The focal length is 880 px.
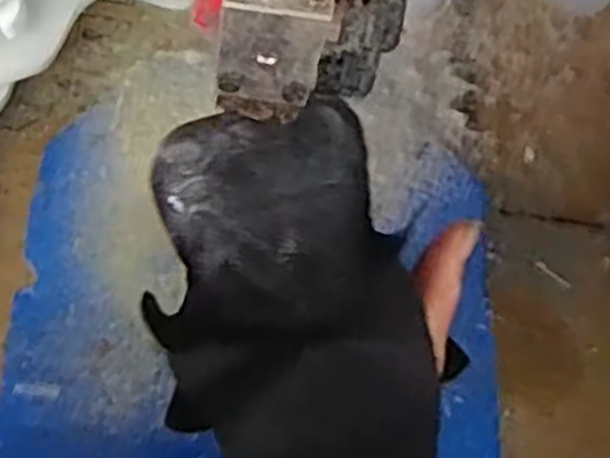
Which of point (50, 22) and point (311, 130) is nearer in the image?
point (311, 130)

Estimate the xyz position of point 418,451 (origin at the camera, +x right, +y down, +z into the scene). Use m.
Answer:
(0.043, 0.087, 0.362)

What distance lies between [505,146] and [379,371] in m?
0.302

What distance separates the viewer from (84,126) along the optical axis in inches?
22.66

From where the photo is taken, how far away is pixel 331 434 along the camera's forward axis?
0.380 metres

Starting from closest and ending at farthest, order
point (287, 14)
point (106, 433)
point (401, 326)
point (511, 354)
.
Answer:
1. point (287, 14)
2. point (401, 326)
3. point (106, 433)
4. point (511, 354)

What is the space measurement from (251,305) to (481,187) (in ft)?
0.842

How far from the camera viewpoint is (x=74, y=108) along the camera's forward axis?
587 mm

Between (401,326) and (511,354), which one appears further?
(511,354)

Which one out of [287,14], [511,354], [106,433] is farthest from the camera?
[511,354]

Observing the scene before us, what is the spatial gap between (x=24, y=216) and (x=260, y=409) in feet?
0.801

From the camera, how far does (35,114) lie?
576 millimetres

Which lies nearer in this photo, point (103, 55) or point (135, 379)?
point (135, 379)

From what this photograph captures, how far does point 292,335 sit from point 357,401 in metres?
0.038

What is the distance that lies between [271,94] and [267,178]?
8.6cm

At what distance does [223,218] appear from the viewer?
398 mm

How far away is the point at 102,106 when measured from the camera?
0.584 m

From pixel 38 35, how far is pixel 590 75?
1.276 feet

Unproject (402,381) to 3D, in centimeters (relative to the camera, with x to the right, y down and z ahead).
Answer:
(3.8, 6.1, 36.9)

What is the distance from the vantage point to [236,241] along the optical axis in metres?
0.399

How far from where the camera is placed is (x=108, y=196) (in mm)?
564

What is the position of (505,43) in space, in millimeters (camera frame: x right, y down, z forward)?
(141, -135, 662)

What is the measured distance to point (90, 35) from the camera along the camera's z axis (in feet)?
1.986
